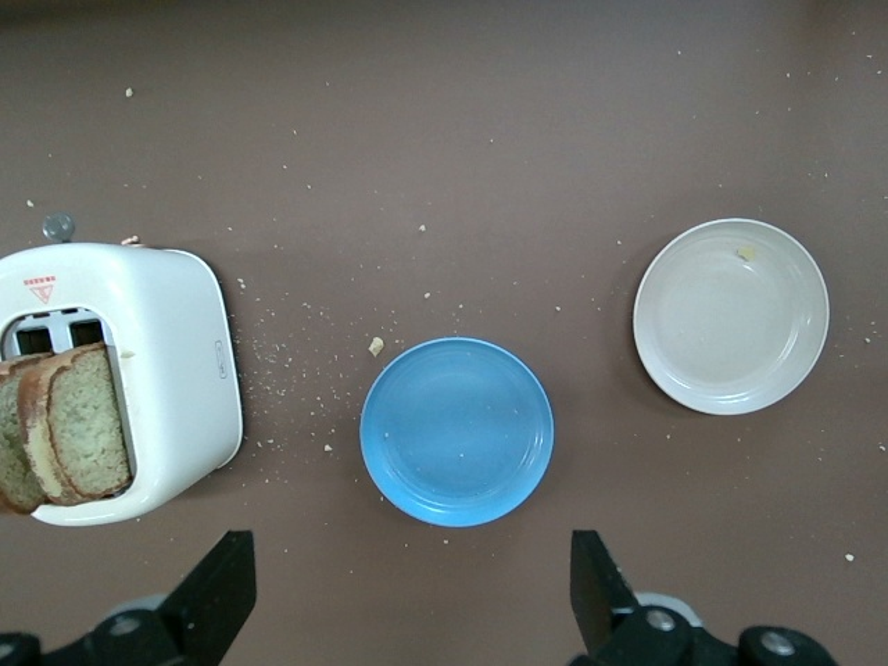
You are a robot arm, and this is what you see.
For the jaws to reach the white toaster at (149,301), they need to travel 0.227 meters to the left, 0.069 meters up and 0.264 meters forward.
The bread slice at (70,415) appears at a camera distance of 0.365 meters.
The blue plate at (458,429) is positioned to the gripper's right.
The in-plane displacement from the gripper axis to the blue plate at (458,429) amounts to 0.020 meters to the right and 0.068 meters down.
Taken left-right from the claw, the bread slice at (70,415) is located 0.249 meters to the left.
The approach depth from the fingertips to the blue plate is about 0.399 meters.
